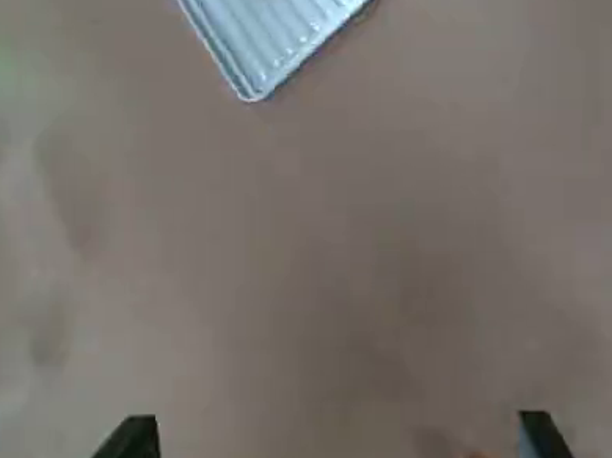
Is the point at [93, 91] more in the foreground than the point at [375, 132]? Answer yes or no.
no
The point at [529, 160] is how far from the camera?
approx. 49.7 cm
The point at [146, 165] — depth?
approx. 73.2 cm
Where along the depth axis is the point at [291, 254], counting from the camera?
approx. 60.7 cm
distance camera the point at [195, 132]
approx. 70.2 cm
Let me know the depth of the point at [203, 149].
approx. 69.2 cm
